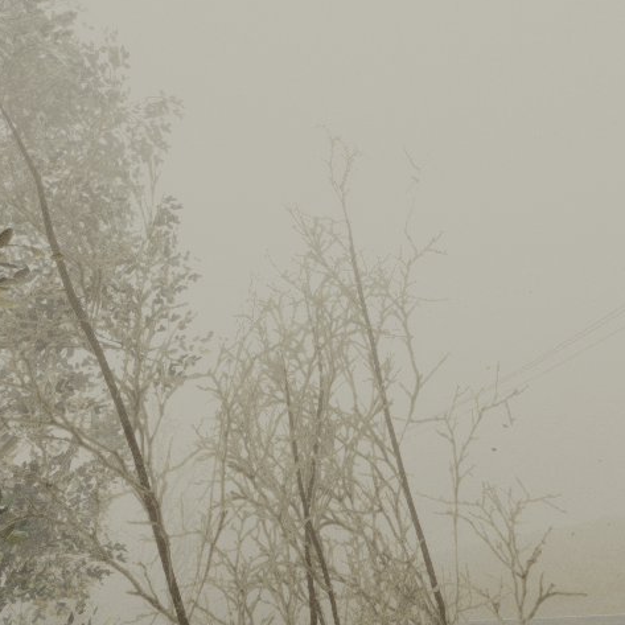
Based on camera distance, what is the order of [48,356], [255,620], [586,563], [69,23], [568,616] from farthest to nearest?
[255,620], [586,563], [568,616], [48,356], [69,23]

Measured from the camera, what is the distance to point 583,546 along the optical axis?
22.9m

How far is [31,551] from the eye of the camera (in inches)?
333

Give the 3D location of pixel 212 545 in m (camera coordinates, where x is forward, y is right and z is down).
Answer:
(4.59, -1.08, 2.60)

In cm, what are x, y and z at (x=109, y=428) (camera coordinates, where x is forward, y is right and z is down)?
(1086, -498, 297)

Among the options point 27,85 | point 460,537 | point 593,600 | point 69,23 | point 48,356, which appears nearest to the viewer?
point 69,23

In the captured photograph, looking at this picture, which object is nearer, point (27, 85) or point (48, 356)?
point (27, 85)

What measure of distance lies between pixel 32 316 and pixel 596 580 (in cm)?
2241

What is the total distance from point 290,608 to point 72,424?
3766 millimetres

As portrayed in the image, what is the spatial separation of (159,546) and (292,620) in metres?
2.24

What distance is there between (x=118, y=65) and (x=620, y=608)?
2210 cm

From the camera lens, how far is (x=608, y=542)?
22797 mm

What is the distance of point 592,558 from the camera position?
20.5 m

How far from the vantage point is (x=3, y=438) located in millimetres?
8645

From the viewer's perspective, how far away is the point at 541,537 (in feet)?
101

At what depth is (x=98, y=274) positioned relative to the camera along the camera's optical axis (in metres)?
5.25

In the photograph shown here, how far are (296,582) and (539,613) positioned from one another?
16.1 m

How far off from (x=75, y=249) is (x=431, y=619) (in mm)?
6398

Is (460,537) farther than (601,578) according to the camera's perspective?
Yes

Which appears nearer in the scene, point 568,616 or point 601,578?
point 568,616

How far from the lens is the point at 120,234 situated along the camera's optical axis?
310 inches

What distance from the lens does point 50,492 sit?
4.50 meters

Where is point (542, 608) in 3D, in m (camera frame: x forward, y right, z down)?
(15.83, 9.72, 12.50)
